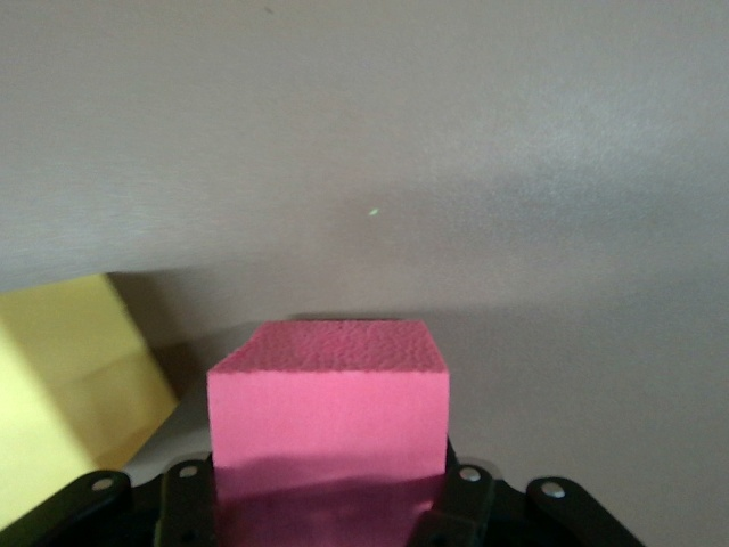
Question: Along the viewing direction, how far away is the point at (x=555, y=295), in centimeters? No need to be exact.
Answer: 18 cm

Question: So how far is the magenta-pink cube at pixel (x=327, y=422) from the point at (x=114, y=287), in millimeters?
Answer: 117 mm

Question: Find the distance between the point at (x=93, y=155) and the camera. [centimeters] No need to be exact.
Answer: 17 cm

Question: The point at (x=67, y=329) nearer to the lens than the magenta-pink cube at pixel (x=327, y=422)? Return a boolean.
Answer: False

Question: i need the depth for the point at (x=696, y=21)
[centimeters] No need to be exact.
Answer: 17 cm

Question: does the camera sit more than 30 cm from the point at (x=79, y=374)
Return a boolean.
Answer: False

